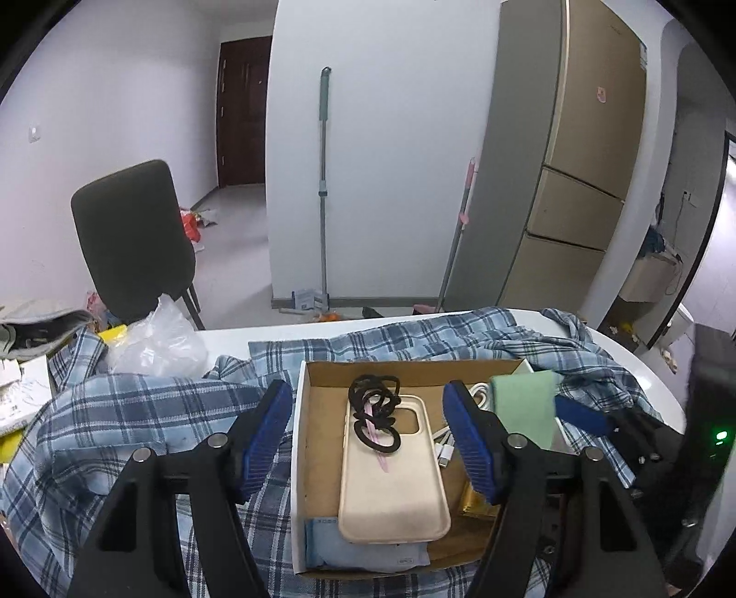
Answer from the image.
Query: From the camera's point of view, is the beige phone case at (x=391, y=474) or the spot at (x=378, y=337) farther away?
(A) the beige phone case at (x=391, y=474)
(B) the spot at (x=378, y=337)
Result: B
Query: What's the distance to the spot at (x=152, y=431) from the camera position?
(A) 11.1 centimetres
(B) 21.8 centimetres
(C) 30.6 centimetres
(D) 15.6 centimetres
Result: D
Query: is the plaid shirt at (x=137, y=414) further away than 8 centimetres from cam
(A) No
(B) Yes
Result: B
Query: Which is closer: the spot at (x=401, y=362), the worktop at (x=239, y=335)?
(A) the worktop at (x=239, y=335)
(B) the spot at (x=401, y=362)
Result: B
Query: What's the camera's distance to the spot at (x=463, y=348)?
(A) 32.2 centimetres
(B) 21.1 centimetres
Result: A
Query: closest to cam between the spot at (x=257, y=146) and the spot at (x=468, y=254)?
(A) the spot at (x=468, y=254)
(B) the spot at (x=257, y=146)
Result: A
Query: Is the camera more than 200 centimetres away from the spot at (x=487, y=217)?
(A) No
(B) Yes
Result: A
